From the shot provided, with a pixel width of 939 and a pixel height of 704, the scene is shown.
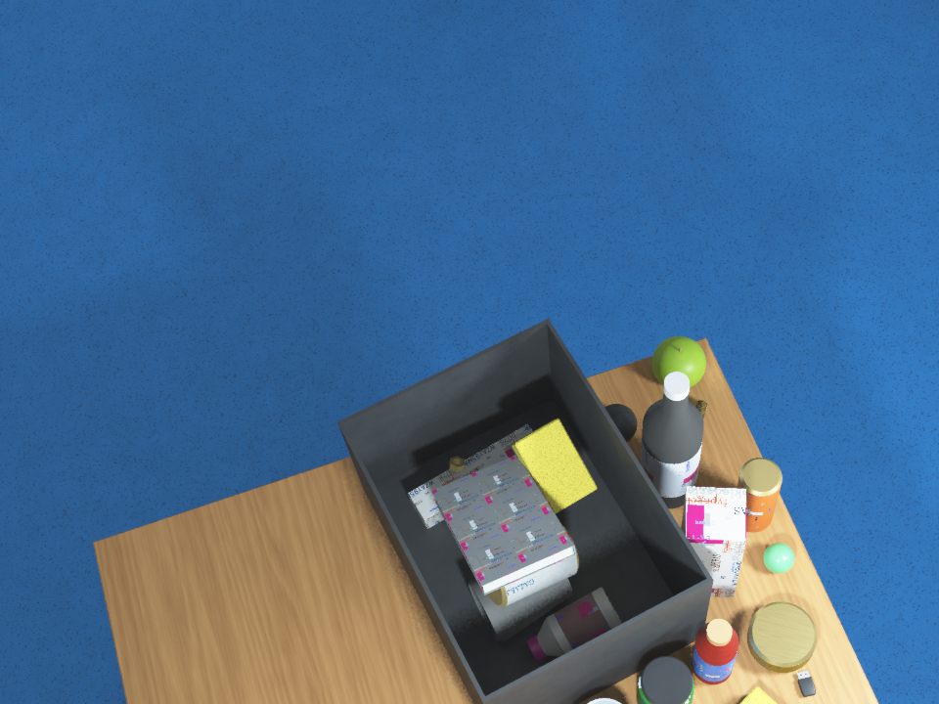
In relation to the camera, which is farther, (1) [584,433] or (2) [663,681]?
(1) [584,433]

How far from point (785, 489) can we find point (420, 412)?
1.24 meters

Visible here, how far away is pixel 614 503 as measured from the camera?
6.409 ft

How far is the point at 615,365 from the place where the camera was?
3043 mm

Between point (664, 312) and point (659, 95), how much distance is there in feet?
1.91

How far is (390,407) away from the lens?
182.8 cm

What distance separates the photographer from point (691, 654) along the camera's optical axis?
72.83 inches

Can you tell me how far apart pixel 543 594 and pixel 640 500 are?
0.565 feet

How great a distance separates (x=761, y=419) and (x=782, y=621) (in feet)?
3.83

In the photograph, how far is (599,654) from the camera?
169.0 centimetres

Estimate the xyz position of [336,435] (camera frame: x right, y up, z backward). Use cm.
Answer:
(-27.7, -17.5, -302.2)

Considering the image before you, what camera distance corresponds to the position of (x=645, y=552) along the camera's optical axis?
6.287 ft

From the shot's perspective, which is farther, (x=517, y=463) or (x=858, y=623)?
(x=858, y=623)

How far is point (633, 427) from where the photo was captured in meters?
1.96

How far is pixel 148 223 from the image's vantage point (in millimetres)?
3320

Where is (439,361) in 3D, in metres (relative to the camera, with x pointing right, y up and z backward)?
(-0.064, -0.020, -3.084)

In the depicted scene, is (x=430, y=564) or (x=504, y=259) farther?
(x=504, y=259)
